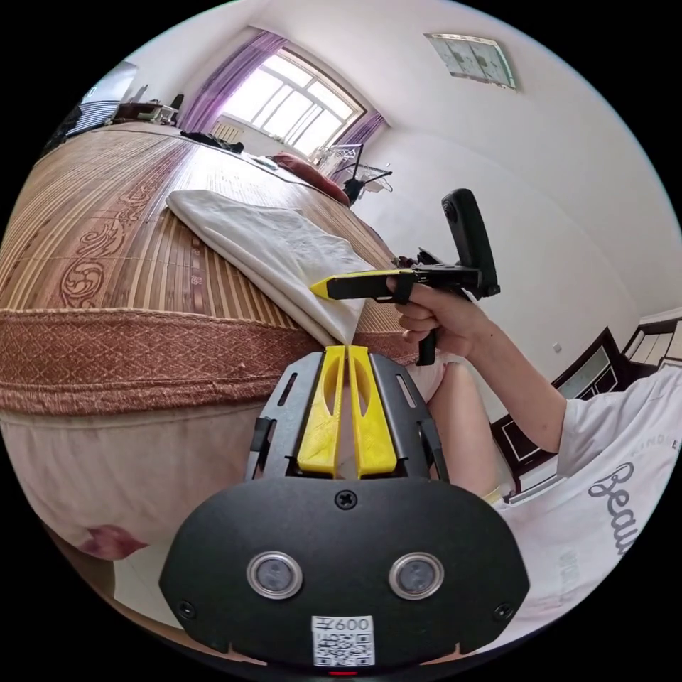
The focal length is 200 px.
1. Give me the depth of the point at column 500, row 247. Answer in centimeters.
231.0 centimetres
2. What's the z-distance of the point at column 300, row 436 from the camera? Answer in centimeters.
7.4 centimetres
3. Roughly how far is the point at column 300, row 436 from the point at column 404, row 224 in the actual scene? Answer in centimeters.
431.6 centimetres
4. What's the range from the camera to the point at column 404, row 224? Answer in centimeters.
342.4 centimetres
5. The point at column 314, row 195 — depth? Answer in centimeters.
102.9 centimetres
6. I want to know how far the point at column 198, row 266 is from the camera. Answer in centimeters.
18.5 centimetres
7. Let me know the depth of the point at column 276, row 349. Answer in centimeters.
19.8 centimetres
